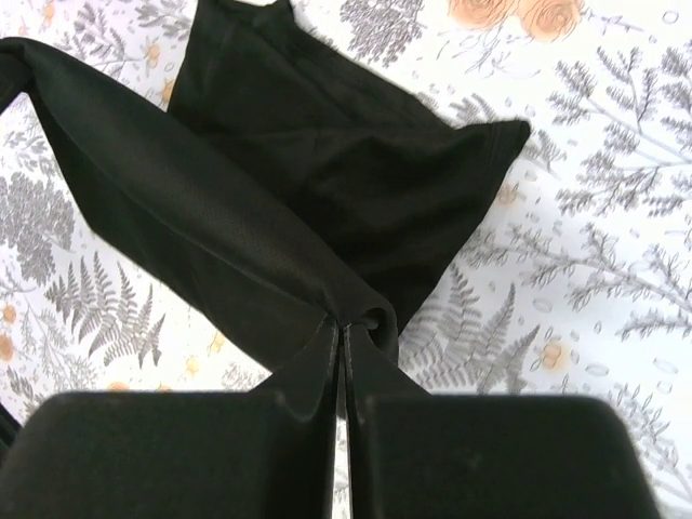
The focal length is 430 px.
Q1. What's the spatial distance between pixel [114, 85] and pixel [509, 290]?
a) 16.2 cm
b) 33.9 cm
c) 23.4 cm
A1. c

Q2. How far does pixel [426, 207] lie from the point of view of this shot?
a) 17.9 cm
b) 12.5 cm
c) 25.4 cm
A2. c

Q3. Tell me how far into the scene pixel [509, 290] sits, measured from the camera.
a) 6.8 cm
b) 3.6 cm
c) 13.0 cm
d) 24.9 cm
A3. d

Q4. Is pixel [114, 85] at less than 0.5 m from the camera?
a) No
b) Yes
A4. b

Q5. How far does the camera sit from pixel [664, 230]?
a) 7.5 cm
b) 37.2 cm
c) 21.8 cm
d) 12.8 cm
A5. c

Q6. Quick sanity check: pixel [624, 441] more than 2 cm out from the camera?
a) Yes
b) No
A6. a

